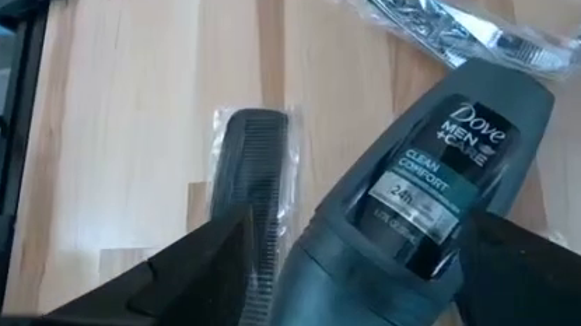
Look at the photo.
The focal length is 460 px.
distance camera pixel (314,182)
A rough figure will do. Approximately 17 cm.
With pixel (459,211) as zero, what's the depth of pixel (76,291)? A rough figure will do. Approximately 9 cm.
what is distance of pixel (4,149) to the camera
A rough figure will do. Approximately 24 cm.
